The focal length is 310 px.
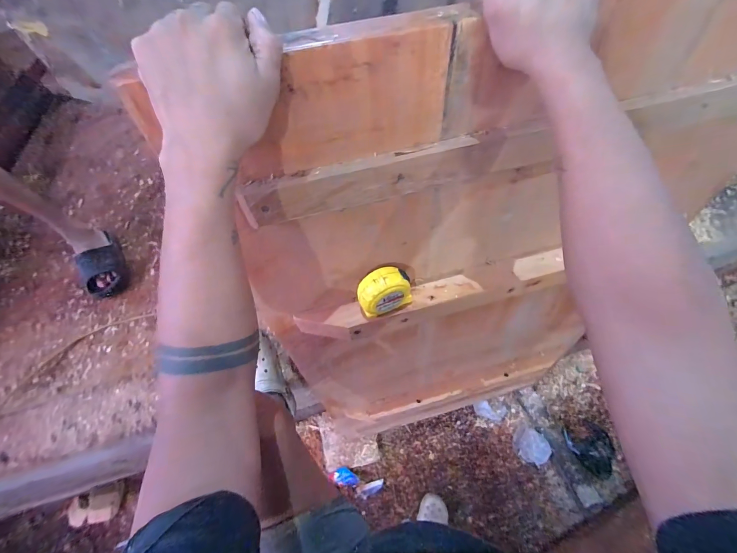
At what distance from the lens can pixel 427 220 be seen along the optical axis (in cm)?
41.2

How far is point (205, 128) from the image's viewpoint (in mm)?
213

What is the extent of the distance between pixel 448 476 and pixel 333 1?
57.42 inches

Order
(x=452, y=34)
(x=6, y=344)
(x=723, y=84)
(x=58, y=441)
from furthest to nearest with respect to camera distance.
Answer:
(x=6, y=344) > (x=58, y=441) > (x=723, y=84) > (x=452, y=34)

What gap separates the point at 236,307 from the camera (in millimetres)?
277

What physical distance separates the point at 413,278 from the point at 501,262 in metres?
0.159

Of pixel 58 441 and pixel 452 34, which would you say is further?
pixel 58 441

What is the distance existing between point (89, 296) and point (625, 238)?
1.347 metres

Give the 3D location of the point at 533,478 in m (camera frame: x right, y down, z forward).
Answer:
(0.635, 0.777, 1.197)

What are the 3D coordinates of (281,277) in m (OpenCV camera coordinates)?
(-0.118, 0.001, 0.423)

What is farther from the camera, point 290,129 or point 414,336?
point 414,336

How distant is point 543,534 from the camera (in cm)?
111.7

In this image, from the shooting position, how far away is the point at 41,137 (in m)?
1.541

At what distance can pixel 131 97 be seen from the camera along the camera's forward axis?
235 millimetres

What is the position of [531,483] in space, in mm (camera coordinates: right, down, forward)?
(625, 796, 1193)

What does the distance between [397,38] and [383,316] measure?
13.61 inches

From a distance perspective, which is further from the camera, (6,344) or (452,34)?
(6,344)

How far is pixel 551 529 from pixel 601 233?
1380 mm

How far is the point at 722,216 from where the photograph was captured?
2.972ft

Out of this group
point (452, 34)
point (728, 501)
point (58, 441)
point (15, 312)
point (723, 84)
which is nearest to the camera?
point (728, 501)

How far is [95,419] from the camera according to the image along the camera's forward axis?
0.733 metres

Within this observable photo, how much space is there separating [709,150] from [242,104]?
0.623m

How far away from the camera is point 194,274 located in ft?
0.794
